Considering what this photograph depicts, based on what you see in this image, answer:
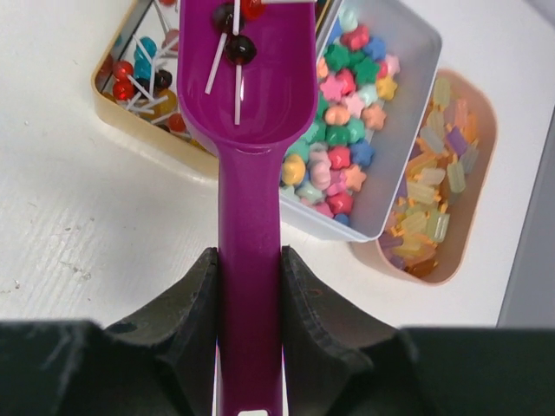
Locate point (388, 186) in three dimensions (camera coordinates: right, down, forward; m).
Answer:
(0.085, -0.016, 0.295)

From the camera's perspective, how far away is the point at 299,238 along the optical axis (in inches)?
12.55

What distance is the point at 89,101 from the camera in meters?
0.258

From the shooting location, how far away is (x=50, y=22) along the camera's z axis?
0.250 m

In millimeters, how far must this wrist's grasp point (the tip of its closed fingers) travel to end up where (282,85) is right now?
72

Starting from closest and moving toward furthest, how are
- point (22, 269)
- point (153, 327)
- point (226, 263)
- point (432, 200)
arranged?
point (153, 327)
point (226, 263)
point (22, 269)
point (432, 200)

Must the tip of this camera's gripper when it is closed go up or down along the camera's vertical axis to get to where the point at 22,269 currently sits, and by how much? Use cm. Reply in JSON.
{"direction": "down", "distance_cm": 2.1}

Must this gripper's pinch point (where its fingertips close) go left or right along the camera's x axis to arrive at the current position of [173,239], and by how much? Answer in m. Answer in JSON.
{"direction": "left", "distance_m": 0.068}

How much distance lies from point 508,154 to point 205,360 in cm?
45.4

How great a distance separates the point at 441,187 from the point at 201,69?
0.272 metres

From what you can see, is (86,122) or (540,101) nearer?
(86,122)

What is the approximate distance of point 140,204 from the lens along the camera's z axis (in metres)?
0.268

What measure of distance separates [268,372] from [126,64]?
22.8cm

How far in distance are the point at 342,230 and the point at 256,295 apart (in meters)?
0.157

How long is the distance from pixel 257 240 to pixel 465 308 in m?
0.347

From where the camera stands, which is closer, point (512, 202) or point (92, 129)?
point (92, 129)

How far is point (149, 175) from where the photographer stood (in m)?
0.272

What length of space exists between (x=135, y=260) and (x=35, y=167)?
9.2 cm

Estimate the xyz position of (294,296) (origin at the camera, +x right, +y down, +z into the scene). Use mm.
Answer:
(4, 23, 96)

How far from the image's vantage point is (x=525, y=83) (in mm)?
455

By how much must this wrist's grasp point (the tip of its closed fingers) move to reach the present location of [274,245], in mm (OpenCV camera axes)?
(9, -6, -18)

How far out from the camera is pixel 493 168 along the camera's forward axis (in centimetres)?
42.5

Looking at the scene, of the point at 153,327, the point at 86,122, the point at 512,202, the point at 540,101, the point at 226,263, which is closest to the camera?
the point at 153,327

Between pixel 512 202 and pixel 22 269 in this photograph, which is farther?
pixel 512 202

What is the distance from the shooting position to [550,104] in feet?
1.549

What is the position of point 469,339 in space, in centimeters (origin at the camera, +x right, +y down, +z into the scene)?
(1.7, 1.2, 3.4)

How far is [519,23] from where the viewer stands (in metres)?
0.457
